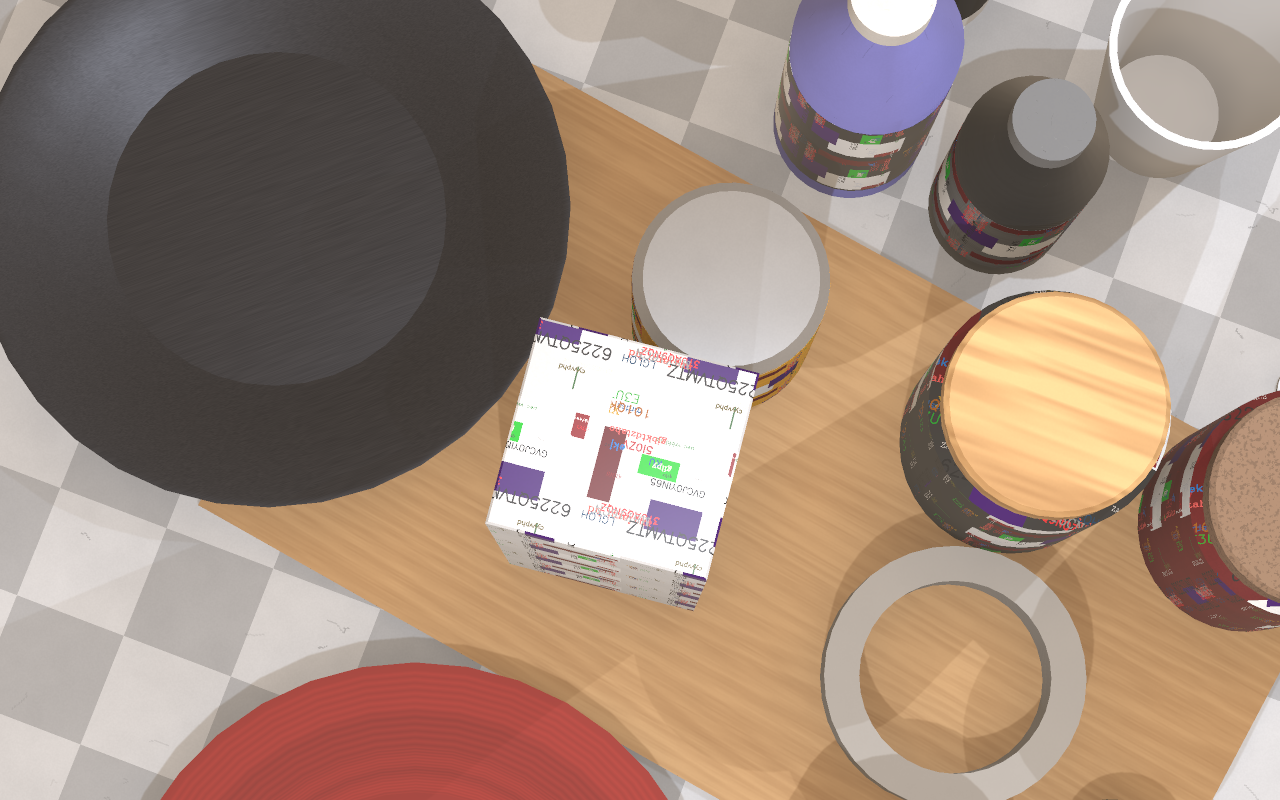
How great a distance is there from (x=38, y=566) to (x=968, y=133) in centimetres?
41.4

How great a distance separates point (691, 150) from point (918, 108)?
0.162 m

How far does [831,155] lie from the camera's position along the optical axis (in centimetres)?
108.6

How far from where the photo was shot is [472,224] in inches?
45.03

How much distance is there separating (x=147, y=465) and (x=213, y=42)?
0.179 meters

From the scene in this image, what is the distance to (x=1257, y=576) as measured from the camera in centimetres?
100.3

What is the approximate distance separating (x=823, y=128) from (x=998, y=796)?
10.70 inches

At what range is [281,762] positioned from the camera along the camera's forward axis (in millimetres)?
1112

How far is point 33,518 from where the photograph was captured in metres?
1.138

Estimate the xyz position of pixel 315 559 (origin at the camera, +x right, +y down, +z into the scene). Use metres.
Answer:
(-0.132, 0.065, 1.134)

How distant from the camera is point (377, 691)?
111.4 cm

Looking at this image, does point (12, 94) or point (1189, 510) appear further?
point (12, 94)

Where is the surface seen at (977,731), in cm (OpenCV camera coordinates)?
(13.6, 13.4, 112.6)

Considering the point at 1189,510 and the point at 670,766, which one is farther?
the point at 670,766

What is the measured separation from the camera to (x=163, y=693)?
1.129 m

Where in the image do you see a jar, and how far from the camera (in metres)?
(1035, 422), 1.005 metres

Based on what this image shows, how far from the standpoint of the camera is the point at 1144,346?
3.309ft

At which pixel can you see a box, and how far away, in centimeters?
[619, 463], 94.1 centimeters
